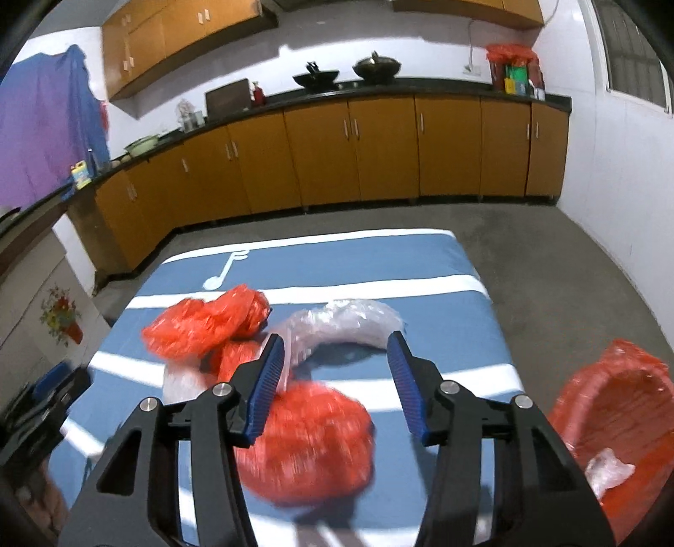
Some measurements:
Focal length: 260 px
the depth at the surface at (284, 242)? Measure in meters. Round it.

0.4

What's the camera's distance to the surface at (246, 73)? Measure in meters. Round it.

1.5

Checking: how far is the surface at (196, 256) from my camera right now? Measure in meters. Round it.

0.4

